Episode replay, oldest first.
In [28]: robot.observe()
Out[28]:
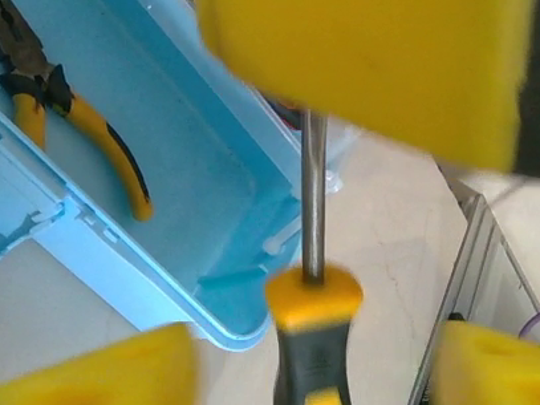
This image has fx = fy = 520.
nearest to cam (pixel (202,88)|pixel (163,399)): Pixel (163,399)
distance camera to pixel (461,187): 710 mm
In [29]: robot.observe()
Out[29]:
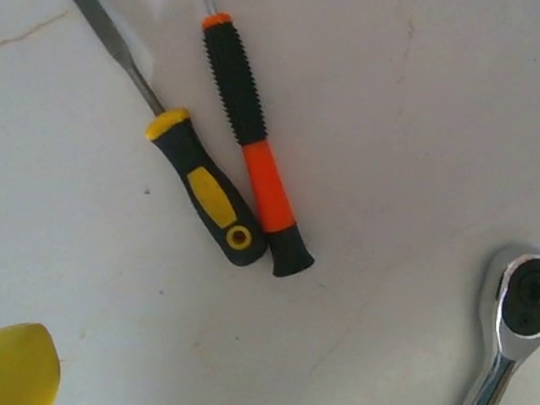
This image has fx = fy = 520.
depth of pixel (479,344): 204 mm
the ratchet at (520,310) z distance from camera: 186 mm
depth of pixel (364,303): 202 mm
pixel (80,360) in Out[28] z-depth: 81 mm
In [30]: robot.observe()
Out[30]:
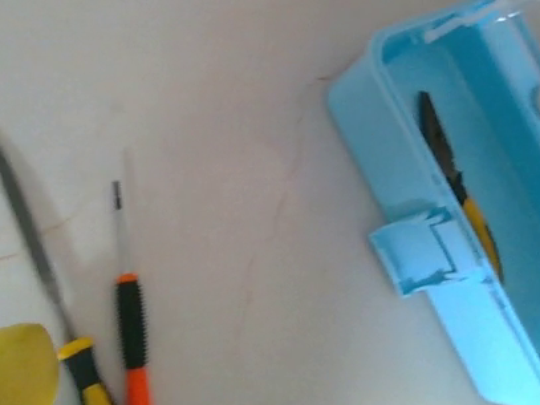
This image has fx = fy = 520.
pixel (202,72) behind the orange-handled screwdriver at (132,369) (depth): 57 mm
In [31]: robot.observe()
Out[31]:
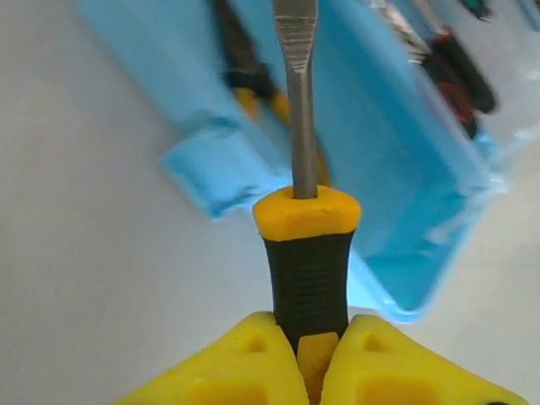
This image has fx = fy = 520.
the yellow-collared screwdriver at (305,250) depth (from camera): 86 mm
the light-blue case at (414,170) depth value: 402 mm
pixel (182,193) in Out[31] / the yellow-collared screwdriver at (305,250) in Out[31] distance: 227 mm
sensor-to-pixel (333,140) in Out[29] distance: 192 mm
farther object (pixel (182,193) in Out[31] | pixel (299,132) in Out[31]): Pixel (182,193) in Out[31]
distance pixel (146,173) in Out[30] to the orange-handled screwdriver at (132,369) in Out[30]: 104 mm
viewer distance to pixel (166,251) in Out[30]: 298 mm
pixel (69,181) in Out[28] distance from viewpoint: 210 mm
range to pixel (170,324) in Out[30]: 291 mm
